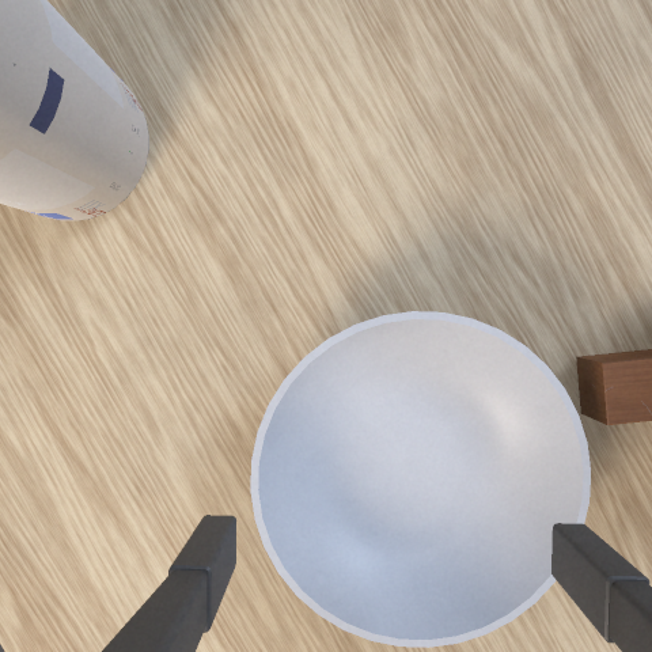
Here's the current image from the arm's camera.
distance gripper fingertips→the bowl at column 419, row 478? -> 3.5 in
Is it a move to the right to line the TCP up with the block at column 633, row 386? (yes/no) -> Yes
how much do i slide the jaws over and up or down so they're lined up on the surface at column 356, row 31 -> 0.3 in left and 7.1 in up
